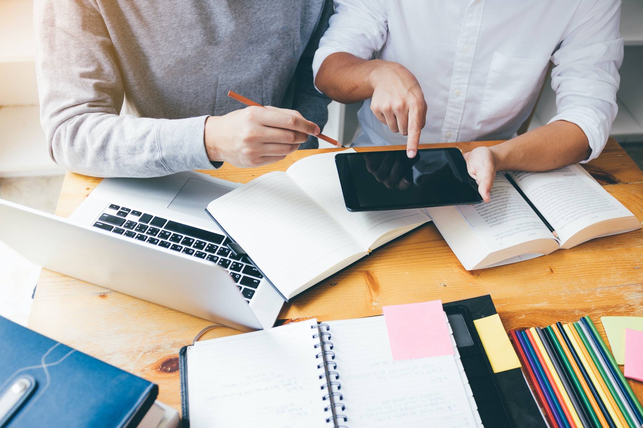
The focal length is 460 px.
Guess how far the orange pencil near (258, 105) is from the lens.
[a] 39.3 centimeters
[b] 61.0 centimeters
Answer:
b
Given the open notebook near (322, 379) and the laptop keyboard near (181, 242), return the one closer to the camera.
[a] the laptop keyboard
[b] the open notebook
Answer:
b
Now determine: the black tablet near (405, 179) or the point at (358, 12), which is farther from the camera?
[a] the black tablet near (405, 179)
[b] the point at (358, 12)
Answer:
b
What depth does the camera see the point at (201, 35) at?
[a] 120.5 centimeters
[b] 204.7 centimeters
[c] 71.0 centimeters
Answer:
c
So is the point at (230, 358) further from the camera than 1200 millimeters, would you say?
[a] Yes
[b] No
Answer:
b
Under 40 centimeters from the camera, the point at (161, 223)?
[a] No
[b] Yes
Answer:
a
